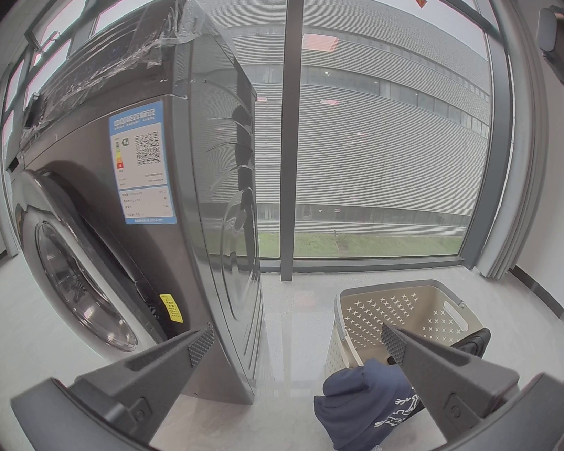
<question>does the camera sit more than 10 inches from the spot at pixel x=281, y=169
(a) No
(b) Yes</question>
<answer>b</answer>
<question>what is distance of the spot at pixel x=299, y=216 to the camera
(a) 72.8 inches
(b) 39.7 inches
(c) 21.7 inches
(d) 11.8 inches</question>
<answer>b</answer>
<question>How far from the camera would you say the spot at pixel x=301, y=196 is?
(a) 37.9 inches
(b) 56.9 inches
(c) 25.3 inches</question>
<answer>a</answer>
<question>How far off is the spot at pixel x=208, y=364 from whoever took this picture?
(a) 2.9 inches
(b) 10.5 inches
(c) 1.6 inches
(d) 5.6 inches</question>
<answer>b</answer>
